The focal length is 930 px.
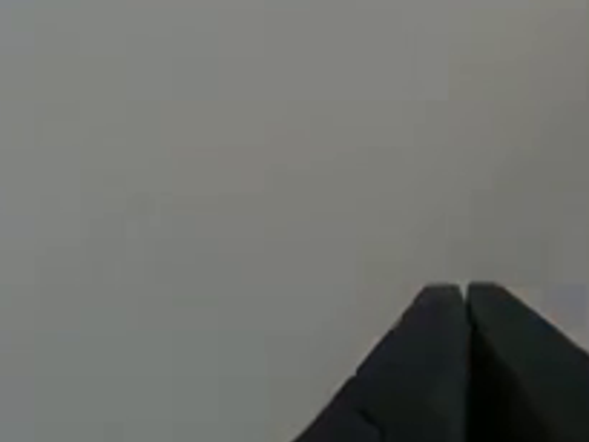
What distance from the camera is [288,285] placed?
0.18 meters

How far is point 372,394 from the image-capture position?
0.249ft

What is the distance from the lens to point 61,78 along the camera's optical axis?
0.579 ft

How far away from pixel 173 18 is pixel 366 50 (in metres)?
0.04

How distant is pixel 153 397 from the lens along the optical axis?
0.18m

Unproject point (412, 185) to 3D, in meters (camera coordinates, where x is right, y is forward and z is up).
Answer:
(0.023, 0.182, 0.007)

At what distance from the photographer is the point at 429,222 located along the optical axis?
182 millimetres

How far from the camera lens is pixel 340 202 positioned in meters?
0.18

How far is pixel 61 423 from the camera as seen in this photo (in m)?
0.17

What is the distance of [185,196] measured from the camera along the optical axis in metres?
0.18

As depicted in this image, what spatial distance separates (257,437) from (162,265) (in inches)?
1.45

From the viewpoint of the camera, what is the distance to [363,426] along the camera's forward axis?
0.07 metres

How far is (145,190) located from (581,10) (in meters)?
0.10

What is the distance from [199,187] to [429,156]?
0.04m

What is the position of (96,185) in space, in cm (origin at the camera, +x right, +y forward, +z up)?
(-3.6, 17.6, 0.7)

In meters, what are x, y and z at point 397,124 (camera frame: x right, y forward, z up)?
(0.021, 0.182, 0.019)
